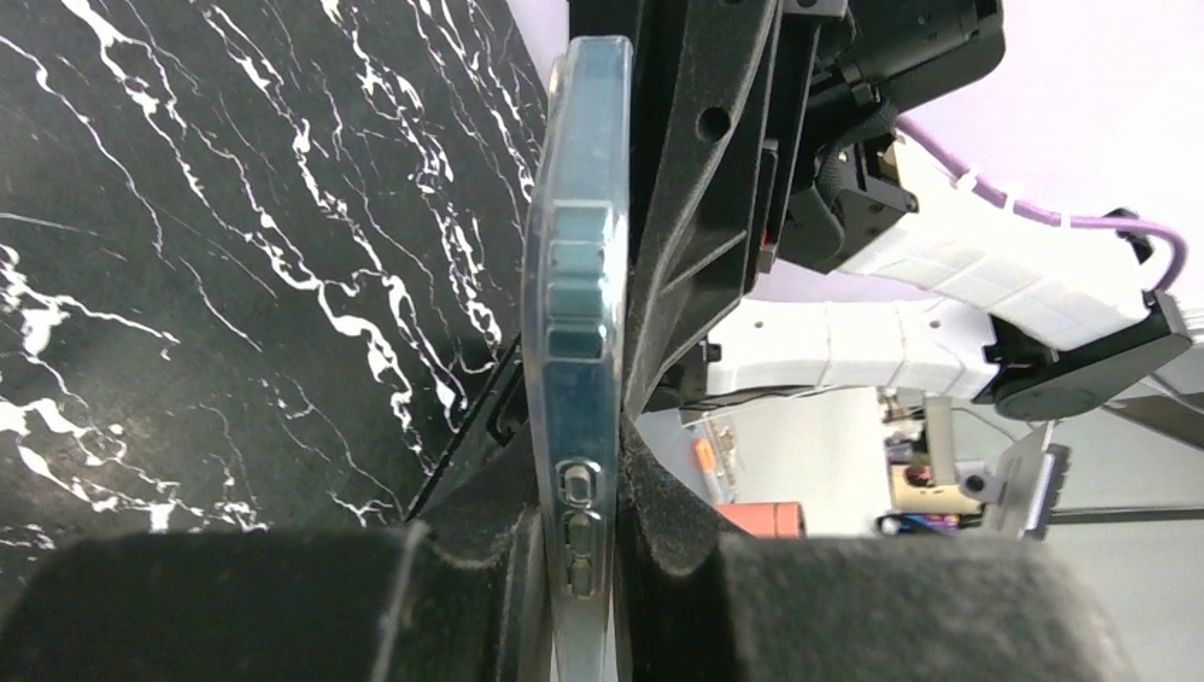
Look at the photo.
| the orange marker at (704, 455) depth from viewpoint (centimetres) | 87 |
